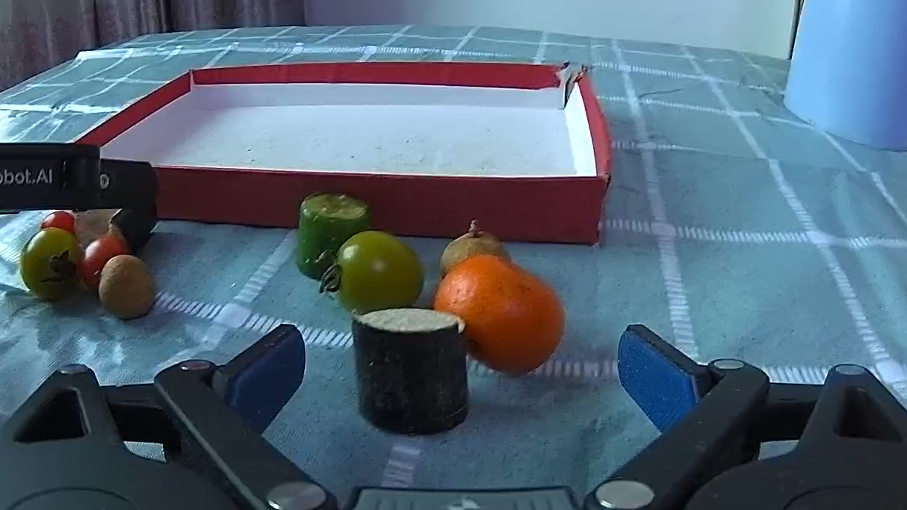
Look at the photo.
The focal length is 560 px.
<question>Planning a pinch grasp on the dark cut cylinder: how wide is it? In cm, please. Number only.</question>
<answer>3.2</answer>
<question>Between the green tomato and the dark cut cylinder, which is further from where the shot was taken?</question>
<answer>green tomato</answer>
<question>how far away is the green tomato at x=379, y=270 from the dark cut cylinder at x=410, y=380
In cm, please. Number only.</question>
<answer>6.1</answer>
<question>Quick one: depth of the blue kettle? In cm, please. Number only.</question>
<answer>36.7</answer>
